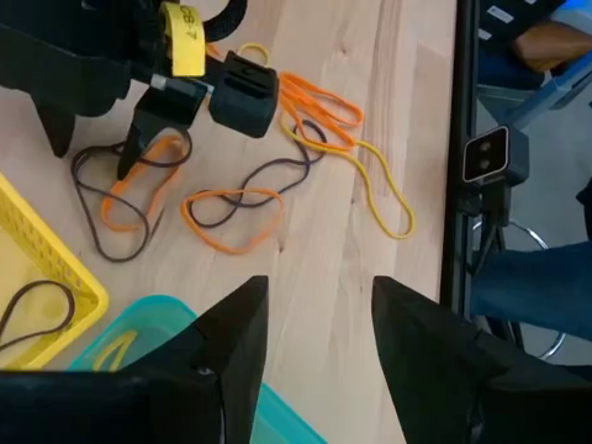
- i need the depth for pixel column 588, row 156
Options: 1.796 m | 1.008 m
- 1.796 m
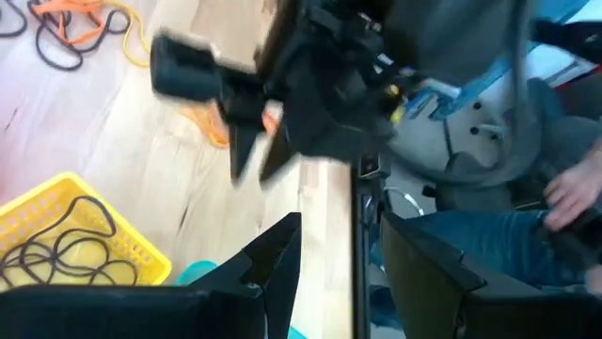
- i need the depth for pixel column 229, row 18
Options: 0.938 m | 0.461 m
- 0.461 m
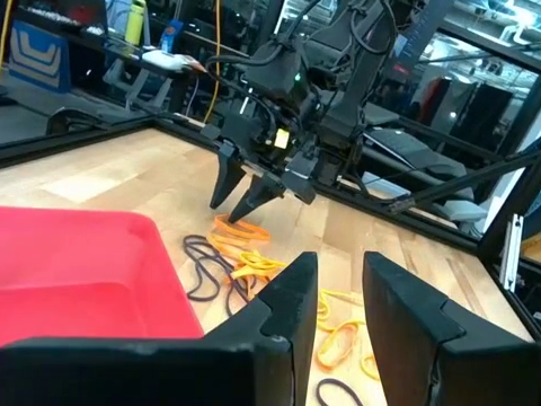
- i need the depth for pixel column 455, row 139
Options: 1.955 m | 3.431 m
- 3.431 m
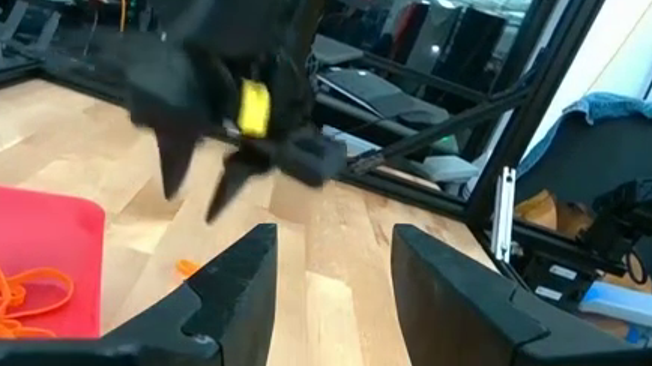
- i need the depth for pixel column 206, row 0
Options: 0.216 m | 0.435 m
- 0.216 m
